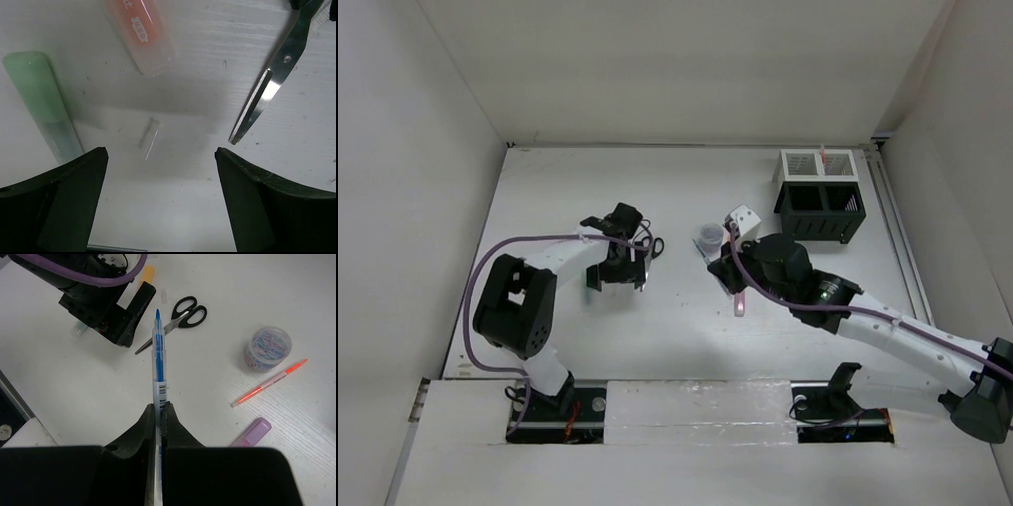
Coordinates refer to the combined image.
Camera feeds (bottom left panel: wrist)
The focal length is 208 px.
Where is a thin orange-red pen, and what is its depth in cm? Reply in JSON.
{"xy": [268, 383], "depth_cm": 33.8}
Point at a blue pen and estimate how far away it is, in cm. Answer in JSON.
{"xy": [159, 353], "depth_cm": 13.4}
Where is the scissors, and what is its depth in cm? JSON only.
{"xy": [181, 315], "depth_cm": 39.5}
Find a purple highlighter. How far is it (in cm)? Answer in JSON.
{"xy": [252, 431], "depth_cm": 31.2}
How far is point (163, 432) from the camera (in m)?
0.095
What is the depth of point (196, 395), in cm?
35.4
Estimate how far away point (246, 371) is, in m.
0.353
